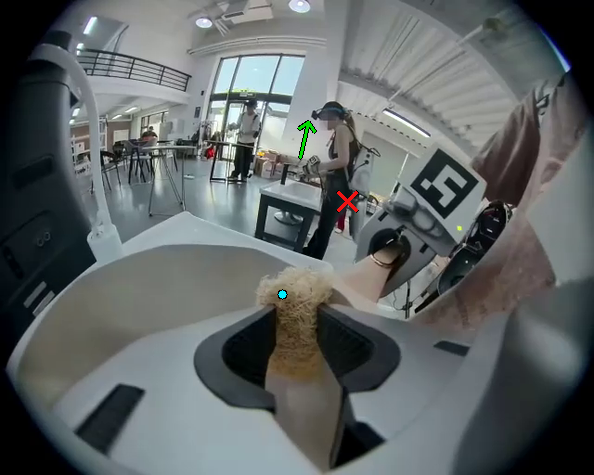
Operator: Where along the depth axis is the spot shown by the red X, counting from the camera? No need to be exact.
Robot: approx. 113 cm
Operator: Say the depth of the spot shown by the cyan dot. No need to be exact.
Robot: approx. 10 cm
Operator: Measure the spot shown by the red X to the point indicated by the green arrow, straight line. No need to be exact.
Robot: approx. 372 cm
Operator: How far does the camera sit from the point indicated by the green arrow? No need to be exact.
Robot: approx. 337 cm
